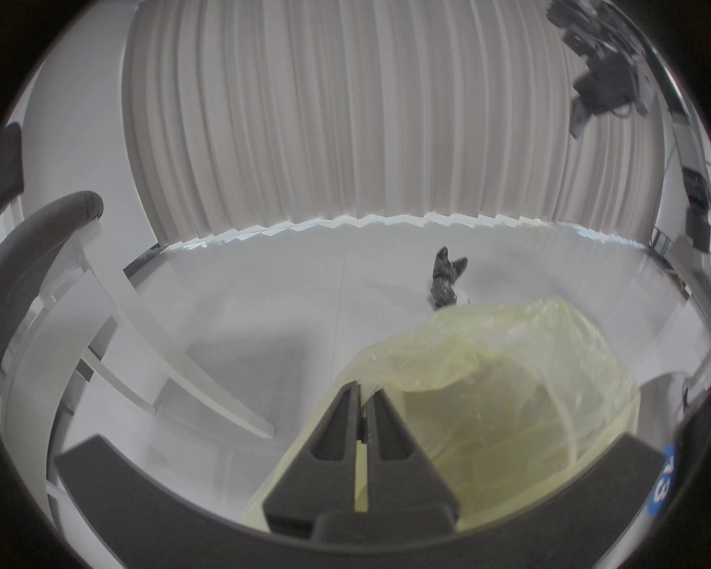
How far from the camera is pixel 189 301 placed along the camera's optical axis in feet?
2.210

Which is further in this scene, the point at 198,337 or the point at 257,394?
the point at 198,337

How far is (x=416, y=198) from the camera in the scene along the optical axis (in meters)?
1.122

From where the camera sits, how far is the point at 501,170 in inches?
36.14

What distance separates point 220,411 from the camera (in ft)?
0.645

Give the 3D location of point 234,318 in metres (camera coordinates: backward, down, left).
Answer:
(-0.580, 0.111, 0.411)

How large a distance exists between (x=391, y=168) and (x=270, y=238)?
86.1cm

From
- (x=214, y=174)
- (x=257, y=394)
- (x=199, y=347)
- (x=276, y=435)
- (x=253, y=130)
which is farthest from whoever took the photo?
(x=214, y=174)

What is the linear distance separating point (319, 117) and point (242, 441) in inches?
54.12

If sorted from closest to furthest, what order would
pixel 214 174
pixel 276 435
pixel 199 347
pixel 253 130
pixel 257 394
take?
pixel 276 435 < pixel 257 394 < pixel 199 347 < pixel 253 130 < pixel 214 174

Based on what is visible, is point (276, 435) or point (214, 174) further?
point (214, 174)

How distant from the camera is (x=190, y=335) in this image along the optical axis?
20.44 inches

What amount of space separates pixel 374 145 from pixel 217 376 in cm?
127.7

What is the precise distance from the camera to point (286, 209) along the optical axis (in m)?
1.203

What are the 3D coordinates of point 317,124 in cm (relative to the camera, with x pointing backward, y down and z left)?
(-87.4, -91.2, 21.5)

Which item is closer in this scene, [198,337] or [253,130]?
[198,337]

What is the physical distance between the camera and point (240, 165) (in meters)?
1.015

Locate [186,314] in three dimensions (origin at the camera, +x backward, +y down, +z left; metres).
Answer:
(-0.605, 0.116, 0.675)

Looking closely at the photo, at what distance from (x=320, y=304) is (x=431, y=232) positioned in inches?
30.80

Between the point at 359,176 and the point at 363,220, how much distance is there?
0.281 metres

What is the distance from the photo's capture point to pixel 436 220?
3.924 feet

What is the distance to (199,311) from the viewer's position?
0.618 metres

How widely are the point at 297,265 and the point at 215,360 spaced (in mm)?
508
